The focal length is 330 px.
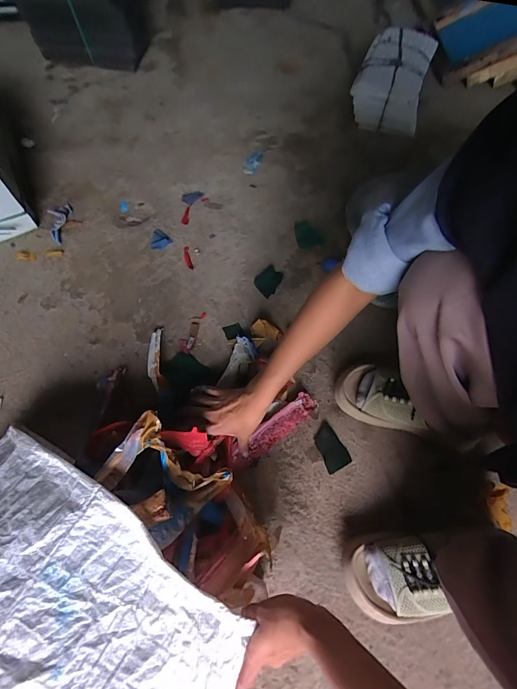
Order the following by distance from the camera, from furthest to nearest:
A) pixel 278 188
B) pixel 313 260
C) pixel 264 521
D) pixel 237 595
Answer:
pixel 278 188
pixel 313 260
pixel 264 521
pixel 237 595

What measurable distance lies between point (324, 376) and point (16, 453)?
19.19 inches

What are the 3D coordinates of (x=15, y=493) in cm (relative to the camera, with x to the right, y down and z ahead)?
(-29.9, 18.4, 40.5)

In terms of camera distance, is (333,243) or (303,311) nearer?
(303,311)

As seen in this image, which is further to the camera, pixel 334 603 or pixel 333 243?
pixel 333 243

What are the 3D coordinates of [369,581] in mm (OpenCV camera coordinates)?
(150, 319, 444)

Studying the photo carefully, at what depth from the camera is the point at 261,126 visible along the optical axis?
3.014 ft

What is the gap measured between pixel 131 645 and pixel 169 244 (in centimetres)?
65.5

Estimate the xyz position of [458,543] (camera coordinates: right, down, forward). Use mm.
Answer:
(250, 249, 411)

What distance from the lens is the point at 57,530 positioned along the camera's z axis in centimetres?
36.8

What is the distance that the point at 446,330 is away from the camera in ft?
0.85

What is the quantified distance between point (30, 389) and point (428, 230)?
643 millimetres

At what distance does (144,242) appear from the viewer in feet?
2.35

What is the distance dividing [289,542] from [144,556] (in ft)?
0.71

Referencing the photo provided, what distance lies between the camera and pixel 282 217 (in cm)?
77.8

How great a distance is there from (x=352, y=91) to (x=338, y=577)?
42.66 inches

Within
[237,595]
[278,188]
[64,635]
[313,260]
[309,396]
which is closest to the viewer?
[64,635]

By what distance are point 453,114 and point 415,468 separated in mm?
1053

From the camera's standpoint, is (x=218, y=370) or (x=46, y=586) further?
(x=218, y=370)

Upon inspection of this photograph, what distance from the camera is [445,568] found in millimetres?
374

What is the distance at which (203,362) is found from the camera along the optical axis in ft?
2.01

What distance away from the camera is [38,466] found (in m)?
0.42

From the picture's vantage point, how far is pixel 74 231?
2.366ft
